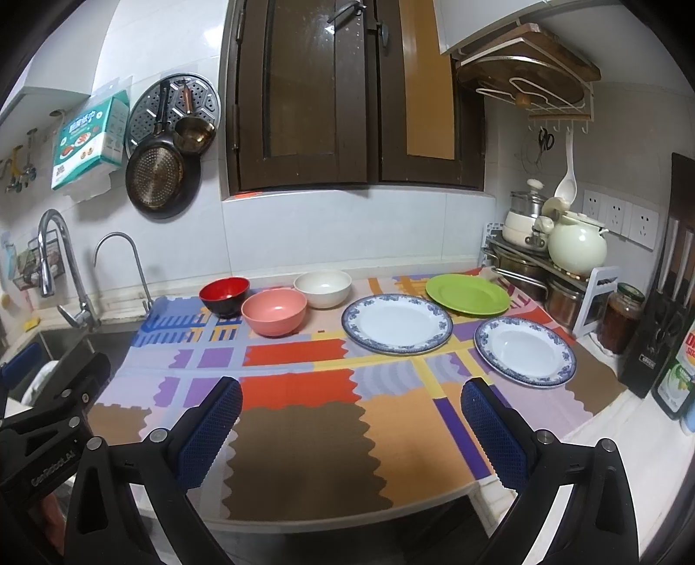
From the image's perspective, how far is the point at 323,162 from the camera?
54.0cm

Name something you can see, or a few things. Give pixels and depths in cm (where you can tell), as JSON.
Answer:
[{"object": "jar", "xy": [619, 317]}, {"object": "knife block", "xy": [665, 326]}, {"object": "kettle", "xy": [576, 244], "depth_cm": 38.4}]

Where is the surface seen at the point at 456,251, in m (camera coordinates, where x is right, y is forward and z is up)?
(0.298, 0.715, 0.137)

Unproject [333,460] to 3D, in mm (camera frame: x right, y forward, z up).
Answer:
(-20, 256, -177)

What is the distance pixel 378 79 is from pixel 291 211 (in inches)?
16.73

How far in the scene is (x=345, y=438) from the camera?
284mm

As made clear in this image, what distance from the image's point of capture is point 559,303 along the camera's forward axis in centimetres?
46.9

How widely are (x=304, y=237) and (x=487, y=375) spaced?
489 millimetres

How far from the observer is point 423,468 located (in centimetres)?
24.1

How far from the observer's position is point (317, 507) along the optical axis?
0.665 feet

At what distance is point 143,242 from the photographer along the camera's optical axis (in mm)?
526

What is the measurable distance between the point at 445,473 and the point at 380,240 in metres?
0.545

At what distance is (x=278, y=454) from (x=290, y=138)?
63.9 cm

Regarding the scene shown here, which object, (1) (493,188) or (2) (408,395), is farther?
(1) (493,188)

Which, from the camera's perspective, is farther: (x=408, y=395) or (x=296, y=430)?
(x=408, y=395)

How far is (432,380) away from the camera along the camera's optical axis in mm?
366

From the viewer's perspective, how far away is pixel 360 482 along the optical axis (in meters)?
0.230

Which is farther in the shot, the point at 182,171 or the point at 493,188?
the point at 493,188
